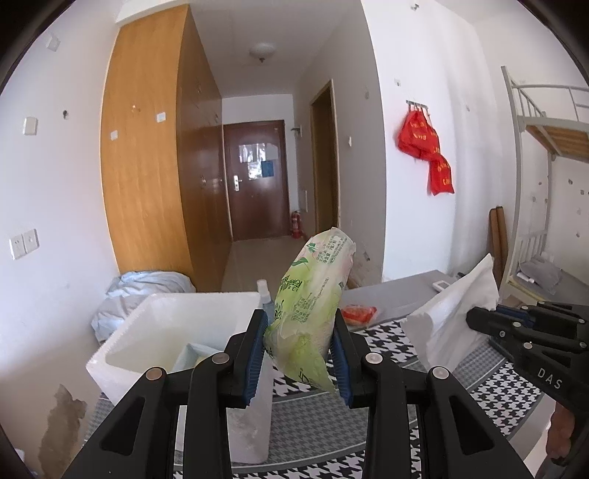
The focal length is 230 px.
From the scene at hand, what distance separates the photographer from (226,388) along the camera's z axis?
0.215ft

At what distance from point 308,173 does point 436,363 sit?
10.212 feet

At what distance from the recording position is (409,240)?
1.463 meters

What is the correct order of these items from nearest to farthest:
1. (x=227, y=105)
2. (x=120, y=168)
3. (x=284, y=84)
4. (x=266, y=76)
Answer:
(x=120, y=168) < (x=266, y=76) < (x=284, y=84) < (x=227, y=105)

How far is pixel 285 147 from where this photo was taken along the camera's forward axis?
3494mm

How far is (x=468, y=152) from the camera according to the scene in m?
1.338

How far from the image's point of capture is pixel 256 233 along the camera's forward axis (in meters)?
3.874

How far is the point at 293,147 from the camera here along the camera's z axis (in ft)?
11.536

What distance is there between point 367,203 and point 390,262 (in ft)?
1.520

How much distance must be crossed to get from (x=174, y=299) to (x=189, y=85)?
1.719 meters

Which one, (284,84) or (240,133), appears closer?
(284,84)

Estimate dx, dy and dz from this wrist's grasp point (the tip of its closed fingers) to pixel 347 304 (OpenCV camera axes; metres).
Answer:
(0.125, 0.083, 0.402)

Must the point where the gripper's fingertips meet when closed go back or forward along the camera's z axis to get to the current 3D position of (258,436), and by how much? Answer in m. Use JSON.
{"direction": "forward", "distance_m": 0.042}

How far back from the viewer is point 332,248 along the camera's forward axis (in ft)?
0.396

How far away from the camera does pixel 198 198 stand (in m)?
1.627

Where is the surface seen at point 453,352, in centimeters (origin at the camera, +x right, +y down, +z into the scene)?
(11.7, 7.1, 12.8)

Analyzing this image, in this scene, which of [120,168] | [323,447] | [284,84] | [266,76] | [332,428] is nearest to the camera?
[323,447]

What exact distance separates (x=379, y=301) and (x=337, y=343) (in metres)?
0.486

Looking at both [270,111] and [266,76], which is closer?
[266,76]

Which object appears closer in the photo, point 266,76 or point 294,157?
point 266,76

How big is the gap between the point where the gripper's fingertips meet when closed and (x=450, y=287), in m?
0.112

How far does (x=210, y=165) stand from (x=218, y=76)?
1400mm

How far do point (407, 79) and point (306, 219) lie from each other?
2.499 meters

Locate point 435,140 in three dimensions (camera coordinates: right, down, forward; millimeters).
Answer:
(908, -754, 1130)

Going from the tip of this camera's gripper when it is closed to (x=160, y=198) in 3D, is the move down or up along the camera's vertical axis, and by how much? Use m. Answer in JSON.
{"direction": "up", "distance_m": 0.386}

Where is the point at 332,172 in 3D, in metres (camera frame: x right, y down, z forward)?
(0.448, -1.043, 2.671)

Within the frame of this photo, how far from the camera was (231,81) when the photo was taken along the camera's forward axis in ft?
7.905
